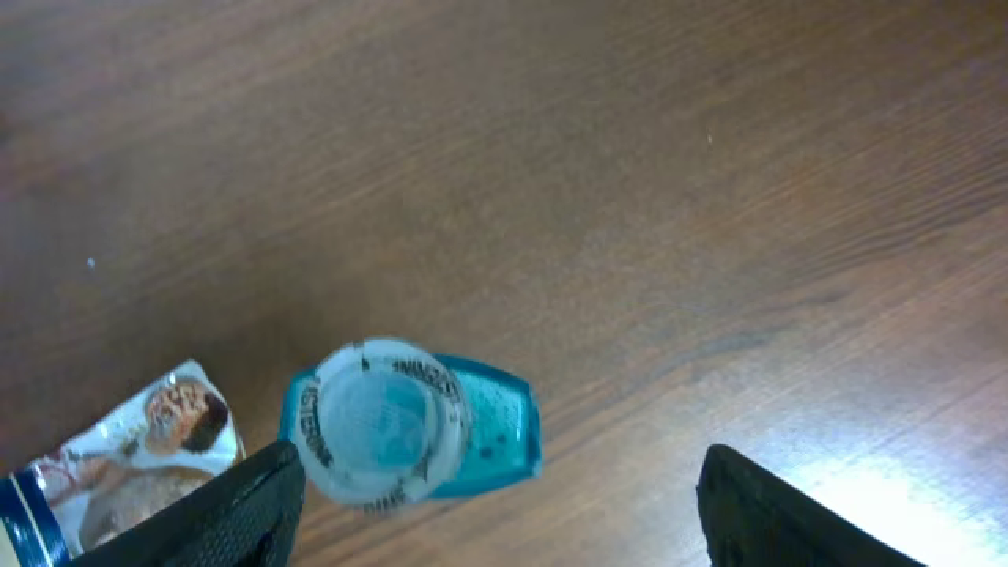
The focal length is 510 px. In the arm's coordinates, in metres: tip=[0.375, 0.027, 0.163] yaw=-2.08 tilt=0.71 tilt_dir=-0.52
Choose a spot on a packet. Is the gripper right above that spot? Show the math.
Packet: at (163, 443)
Spot straight below the gripper: (498, 459)
Gap right in the image ≈ -0.151 m
Gap up in the image ≈ 0.000 m
Image right, in the arm's axes = (cos(yaw), sin(yaw)) = (cos(-2.08), sin(-2.08)) = (-0.487, -0.873)
Image up, in the arm's axes = (-sin(yaw), cos(yaw)) = (0.873, -0.487)
Move = gap right * image right + gap up * image up = -0.151 * (-0.487, -0.873) + 0.000 * (0.873, -0.487) = (0.074, 0.132) m
New position = tip + move = (0.375, 0.027) + (0.074, 0.132) = (0.449, 0.159) m
Length of the move = sqrt(0.074^2 + 0.132^2) = 0.151 m
Lined up (within 0.02 m)? 0.151 >= 0.02, so no
